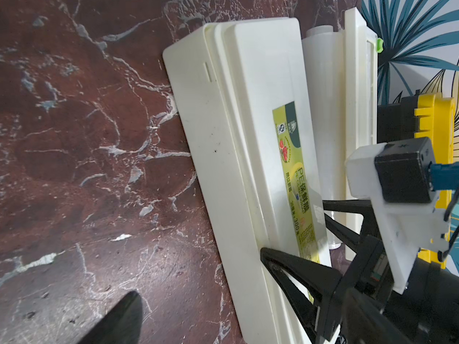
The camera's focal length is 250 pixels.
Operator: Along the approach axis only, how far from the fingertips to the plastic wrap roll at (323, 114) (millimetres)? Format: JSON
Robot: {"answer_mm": 294}
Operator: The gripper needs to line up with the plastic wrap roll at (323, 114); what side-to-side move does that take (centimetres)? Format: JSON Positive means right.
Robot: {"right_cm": 12.4}
